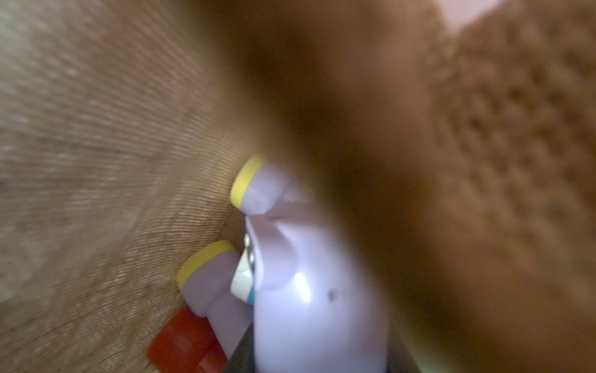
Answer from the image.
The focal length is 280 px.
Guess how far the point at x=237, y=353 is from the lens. The depth is 8.0 centimetres.
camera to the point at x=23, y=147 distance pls It's about 7.1 centimetres away.
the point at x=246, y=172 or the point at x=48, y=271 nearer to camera The point at x=48, y=271 is in front.
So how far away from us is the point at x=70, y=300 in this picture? About 12.4 centimetres.
